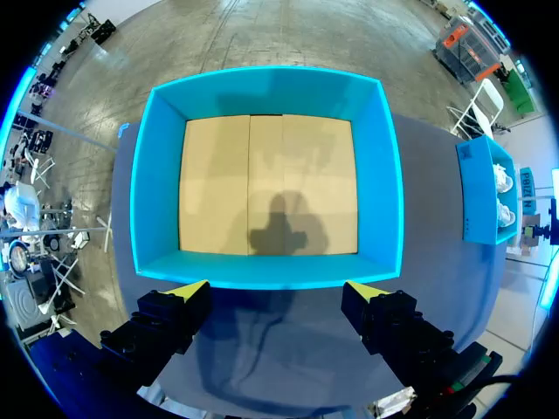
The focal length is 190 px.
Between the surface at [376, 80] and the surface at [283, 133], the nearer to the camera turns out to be the surface at [376, 80].
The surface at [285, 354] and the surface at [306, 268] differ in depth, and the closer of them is the surface at [306, 268].
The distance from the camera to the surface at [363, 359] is 34.3 cm.
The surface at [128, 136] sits 34.1 cm from the camera.
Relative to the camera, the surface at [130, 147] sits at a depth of 34.1 cm.
